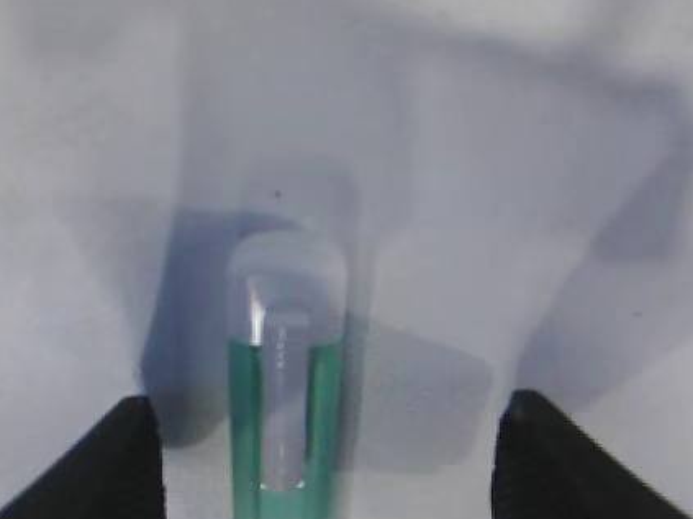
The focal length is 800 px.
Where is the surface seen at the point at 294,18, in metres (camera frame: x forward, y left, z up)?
(0.093, 0.006, 0.028)

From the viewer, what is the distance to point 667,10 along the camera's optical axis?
94 millimetres

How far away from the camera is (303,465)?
11.3cm

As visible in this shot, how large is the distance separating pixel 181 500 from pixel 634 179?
8.7cm

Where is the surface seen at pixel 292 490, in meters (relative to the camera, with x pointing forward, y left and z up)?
(0.116, 0.008, -0.033)

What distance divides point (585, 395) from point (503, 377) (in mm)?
13

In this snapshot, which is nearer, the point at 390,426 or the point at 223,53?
the point at 223,53

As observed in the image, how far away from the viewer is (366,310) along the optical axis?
11.5cm

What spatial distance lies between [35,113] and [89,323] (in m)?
0.032

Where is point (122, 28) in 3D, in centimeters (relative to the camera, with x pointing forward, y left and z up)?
(9.3, 2.6, 2.7)

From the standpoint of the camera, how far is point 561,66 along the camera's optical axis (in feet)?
0.319

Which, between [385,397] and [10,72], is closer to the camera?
[10,72]

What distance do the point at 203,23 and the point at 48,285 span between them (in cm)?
4.3

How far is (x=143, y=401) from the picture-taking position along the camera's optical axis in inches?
4.49

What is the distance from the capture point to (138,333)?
11.6 cm

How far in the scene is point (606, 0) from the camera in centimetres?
9.3

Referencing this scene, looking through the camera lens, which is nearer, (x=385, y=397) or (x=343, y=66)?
(x=343, y=66)

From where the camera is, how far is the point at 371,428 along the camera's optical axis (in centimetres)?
12.6

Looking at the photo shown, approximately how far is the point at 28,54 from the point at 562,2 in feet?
0.205

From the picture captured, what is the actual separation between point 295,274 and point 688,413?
0.223 ft

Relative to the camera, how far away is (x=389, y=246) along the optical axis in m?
0.109
